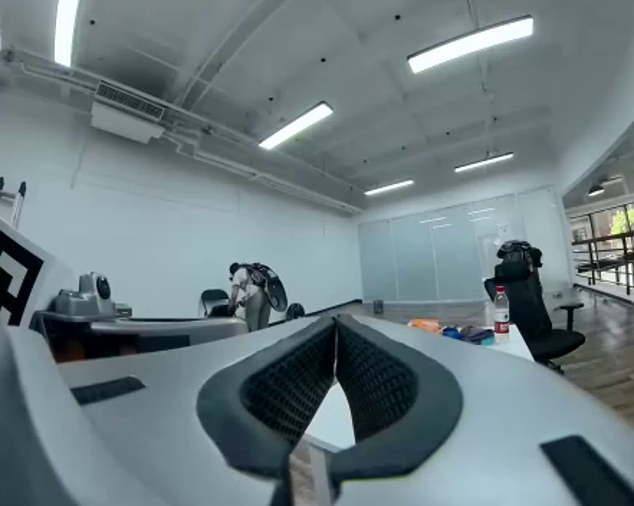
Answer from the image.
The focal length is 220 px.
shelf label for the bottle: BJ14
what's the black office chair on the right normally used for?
it's normally used for sitting on, like when working at a desk.

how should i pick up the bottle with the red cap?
grip it gently around the middle and keep it upright

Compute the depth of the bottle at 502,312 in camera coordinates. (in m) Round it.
0.7 m

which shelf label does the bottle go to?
the bottle goes to the shelf labelled BJ14.

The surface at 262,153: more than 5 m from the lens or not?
no

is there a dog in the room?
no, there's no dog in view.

